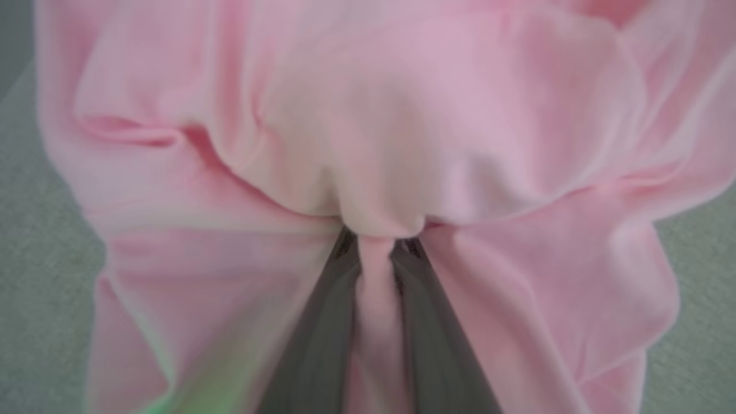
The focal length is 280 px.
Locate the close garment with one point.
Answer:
(460,115)

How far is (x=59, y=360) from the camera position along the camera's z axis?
0.091 m

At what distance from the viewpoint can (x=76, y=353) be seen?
0.296 feet

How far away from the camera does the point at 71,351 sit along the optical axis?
91mm
